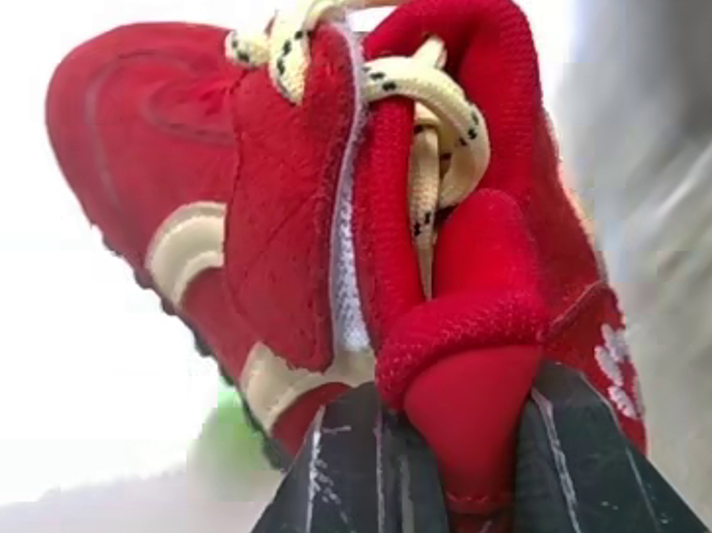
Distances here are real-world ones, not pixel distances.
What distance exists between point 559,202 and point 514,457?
4.0 cm

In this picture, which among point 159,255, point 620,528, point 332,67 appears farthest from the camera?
point 159,255

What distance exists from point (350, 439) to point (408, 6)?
2.03 inches

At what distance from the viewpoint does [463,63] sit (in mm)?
94

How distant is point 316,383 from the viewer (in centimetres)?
10.1

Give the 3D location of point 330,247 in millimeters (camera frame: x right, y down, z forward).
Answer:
(-3, -2, 89)

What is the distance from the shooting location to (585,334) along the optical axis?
0.351ft

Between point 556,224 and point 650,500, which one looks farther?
point 556,224

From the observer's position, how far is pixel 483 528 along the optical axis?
0.256 feet

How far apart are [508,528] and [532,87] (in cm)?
5.2

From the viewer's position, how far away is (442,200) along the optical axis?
0.09 m

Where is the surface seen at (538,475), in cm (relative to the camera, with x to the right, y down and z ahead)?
(1.7, 1.9, 7.0)

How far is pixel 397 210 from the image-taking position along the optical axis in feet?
0.28

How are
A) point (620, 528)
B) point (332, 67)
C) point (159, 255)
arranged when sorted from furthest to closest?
point (159, 255)
point (332, 67)
point (620, 528)

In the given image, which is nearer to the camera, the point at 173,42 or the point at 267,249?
the point at 267,249

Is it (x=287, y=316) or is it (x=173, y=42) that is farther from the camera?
(x=173, y=42)

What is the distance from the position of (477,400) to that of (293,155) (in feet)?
0.12

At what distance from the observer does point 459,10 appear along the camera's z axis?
93 millimetres

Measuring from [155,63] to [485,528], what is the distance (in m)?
0.12

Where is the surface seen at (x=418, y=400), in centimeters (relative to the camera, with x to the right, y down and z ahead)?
(0.6, 1.3, 7.6)

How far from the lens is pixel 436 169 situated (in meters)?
0.09

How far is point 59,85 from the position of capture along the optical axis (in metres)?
0.17
